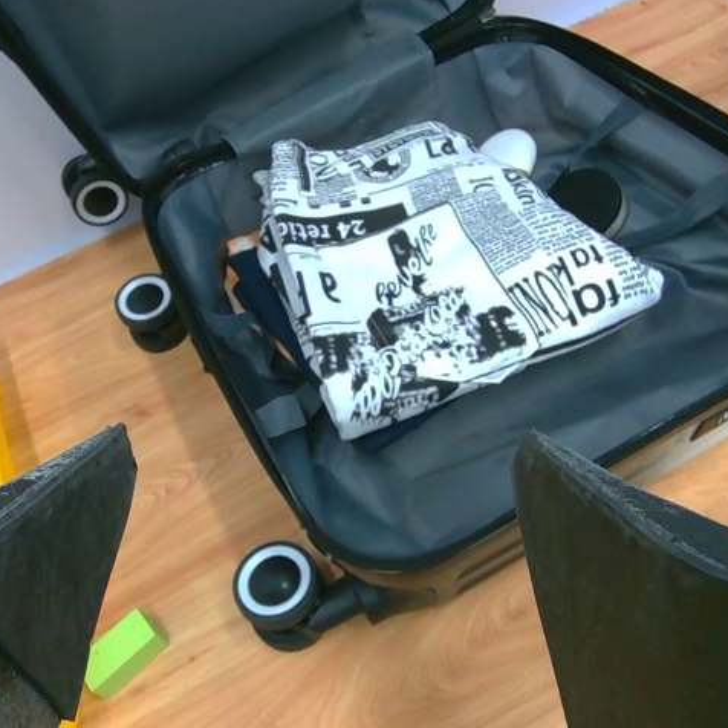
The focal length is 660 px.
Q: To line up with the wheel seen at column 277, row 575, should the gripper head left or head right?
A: left
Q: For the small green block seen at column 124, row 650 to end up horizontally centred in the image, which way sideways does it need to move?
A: right
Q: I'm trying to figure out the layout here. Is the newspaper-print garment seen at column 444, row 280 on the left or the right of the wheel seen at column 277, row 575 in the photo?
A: right
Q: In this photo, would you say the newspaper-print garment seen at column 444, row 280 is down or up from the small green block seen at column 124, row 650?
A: up
